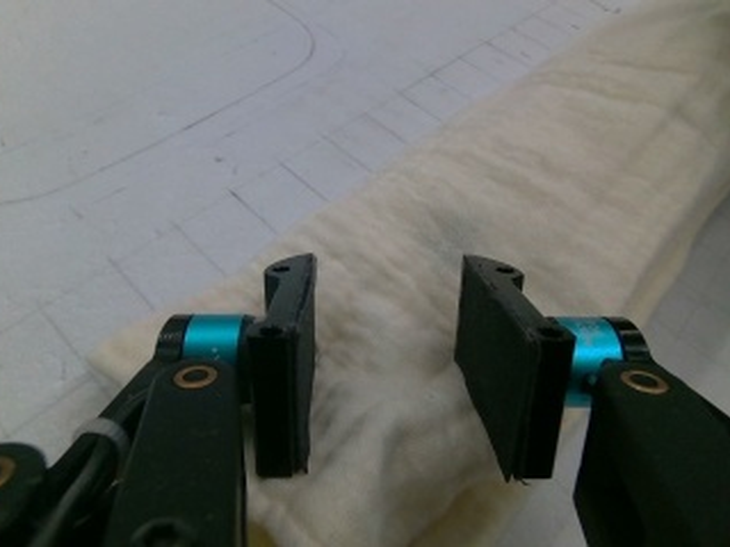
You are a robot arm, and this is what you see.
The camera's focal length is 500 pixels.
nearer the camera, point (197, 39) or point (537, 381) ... point (537, 381)
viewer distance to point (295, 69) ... 189 millimetres
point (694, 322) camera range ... 146 millimetres
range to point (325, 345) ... 108 millimetres
